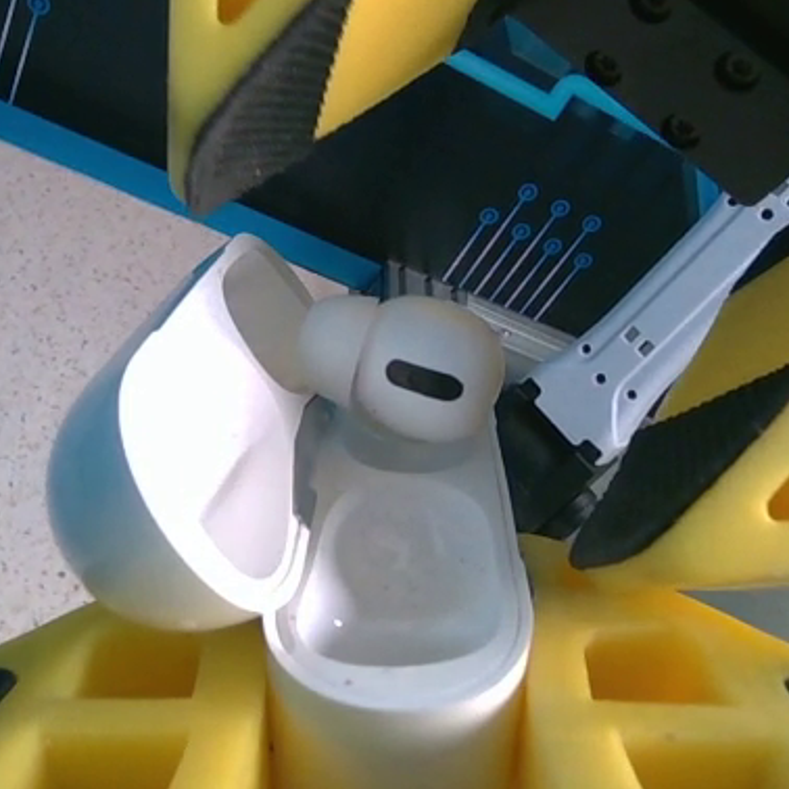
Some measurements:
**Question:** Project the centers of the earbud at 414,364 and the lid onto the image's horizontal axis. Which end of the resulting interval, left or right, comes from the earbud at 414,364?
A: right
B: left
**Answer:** A

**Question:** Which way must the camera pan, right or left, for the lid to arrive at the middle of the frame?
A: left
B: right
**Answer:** A

